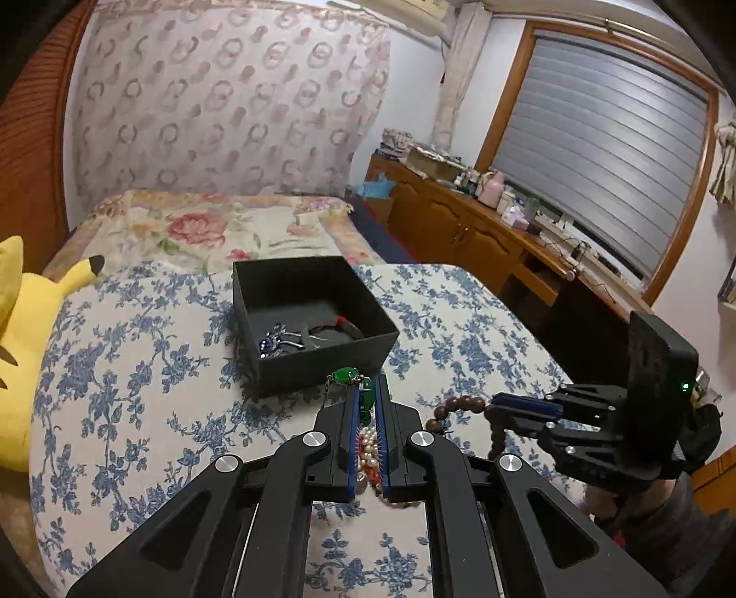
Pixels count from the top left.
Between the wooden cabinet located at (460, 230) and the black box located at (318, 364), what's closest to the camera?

black box

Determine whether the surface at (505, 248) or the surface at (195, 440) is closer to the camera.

surface at (195, 440)

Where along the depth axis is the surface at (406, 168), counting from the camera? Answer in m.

1.82

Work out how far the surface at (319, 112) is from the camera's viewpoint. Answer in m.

1.65

